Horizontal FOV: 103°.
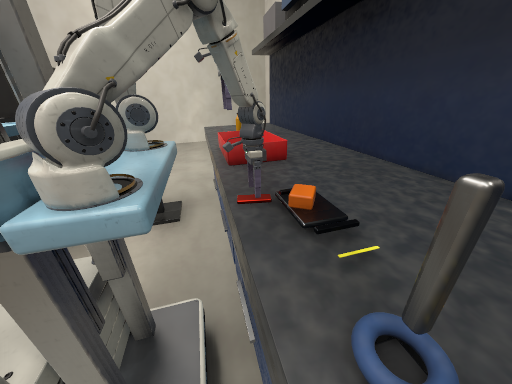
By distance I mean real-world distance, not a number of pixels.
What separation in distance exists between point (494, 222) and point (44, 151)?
971mm

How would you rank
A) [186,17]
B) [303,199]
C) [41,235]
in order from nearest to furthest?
1. [41,235]
2. [186,17]
3. [303,199]

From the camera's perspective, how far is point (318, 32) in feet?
4.943

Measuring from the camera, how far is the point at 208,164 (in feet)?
13.498

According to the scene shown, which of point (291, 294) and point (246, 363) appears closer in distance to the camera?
point (291, 294)

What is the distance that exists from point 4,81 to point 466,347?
3583mm

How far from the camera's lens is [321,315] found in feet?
1.107

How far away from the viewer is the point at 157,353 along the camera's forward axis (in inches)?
34.04

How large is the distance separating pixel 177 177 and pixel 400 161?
320.4 centimetres

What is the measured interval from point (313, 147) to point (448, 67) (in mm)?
752

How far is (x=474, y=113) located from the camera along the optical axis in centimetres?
72.1

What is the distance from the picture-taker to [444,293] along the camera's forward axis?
0.191 m

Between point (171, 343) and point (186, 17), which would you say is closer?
point (186, 17)

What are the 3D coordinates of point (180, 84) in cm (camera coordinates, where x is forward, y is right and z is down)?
(566.1, -208.8, -297.4)

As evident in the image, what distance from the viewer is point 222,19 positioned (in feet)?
1.386

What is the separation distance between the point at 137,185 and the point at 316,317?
0.375 metres

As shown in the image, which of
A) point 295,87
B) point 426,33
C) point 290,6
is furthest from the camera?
point 295,87

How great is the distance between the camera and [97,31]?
0.887 ft

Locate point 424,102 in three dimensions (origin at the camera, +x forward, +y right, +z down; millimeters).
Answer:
(874, 720, -382)

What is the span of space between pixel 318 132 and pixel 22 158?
1.684 meters

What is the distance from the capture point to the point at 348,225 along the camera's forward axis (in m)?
0.499

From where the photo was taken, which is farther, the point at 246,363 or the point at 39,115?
the point at 246,363

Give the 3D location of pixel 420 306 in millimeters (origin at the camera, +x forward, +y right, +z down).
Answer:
(207, 166, 116)
